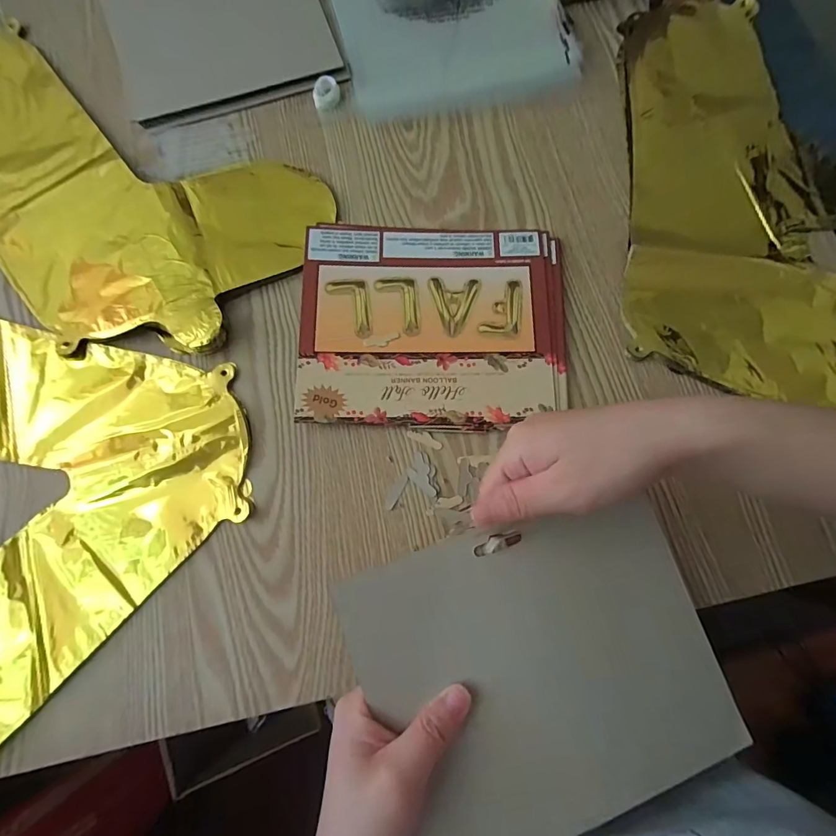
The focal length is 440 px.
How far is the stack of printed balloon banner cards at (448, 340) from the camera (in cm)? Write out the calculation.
Endpoints: (299, 328), (565, 328)
True span ~ 21.0 cm
Span in the image = 565 - 299 = 266 px
Distance = focal length * true span / span in the image = 440 * 21.0 / 266 = 34.7 cm
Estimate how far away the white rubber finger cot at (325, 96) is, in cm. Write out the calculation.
Endpoints: (325, 75), (325, 112)
True span ~ 3.4 cm
Span in the image = 112 - 75 = 37 px
Distance = focal length * true span / span in the image = 440 * 3.4 / 37 = 40.4 cm
